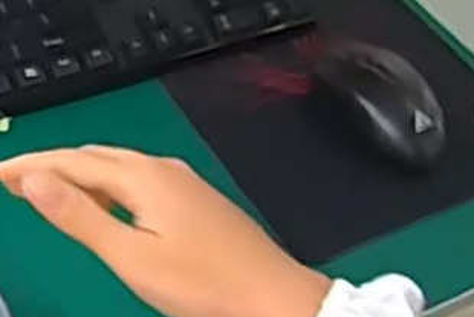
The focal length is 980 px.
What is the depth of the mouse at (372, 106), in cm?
65.3
